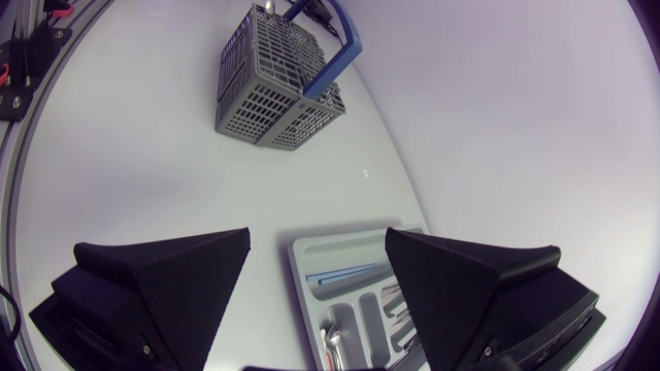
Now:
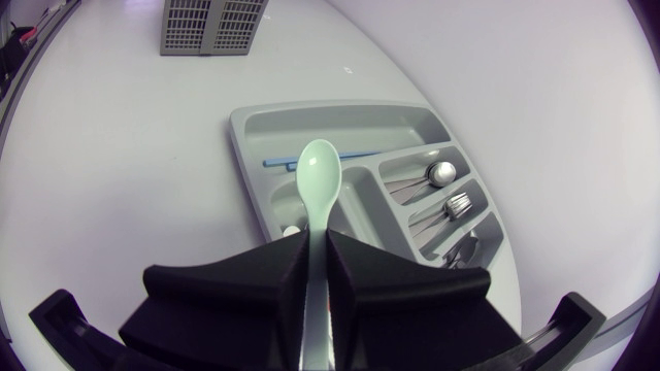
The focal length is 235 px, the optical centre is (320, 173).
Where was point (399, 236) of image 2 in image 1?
[384, 342]
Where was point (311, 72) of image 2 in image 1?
[341, 178]
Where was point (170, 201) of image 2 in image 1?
[240, 307]
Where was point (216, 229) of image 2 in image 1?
[272, 329]
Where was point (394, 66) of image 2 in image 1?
[400, 162]
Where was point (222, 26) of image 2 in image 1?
[287, 127]
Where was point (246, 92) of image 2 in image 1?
[294, 201]
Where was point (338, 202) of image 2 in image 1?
[355, 319]
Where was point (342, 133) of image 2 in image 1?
[357, 248]
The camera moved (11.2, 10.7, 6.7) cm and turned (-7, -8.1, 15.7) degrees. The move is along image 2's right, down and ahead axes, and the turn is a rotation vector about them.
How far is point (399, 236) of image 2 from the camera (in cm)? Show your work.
Same point in image 1: (384, 342)
Lens distortion: too large to triangulate
Depth by eye ≈ 21.1 cm
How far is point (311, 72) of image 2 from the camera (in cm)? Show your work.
Same point in image 1: (341, 178)
Lens distortion: too large to triangulate
Depth by eye ≈ 37.6 cm
